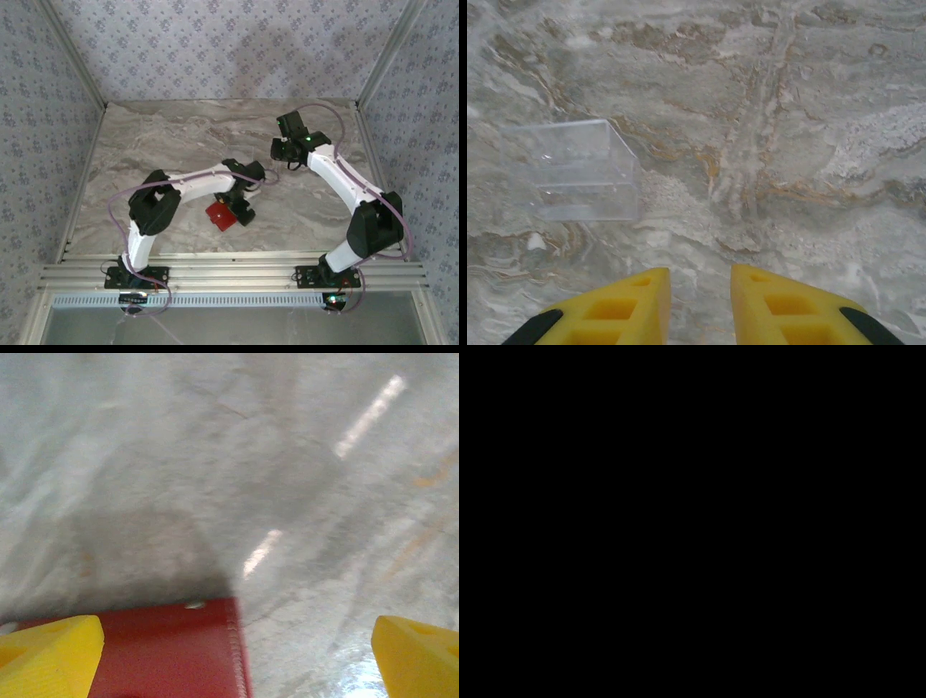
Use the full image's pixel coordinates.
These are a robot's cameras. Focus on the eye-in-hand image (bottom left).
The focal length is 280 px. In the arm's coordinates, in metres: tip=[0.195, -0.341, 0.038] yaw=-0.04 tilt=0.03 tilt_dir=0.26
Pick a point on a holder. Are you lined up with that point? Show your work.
Holder: pixel (165, 651)
Spot straight below the gripper: (234, 587)
Gap right in the picture ≈ -0.026 m
Gap up in the picture ≈ -0.016 m
Picture right, in the arm's axes = (cos(yaw), sin(yaw)) = (cos(-0.04), sin(-0.04)) = (0.999, -0.040)
Picture up, in the arm's axes = (-sin(yaw), cos(yaw)) = (0.040, 0.999)
Move = gap right × picture right + gap up × picture up = -0.026 × (0.999, -0.040) + (-0.016) × (0.040, 0.999) = (-0.027, -0.015) m
New position = tip + move = (0.195, -0.341) + (-0.027, -0.015) = (0.168, -0.356) m
Distance to move = √((-0.027)² + (-0.015)²) = 0.031 m
Lined up (within 0.02 m)? 0.031 ≥ 0.02, so no
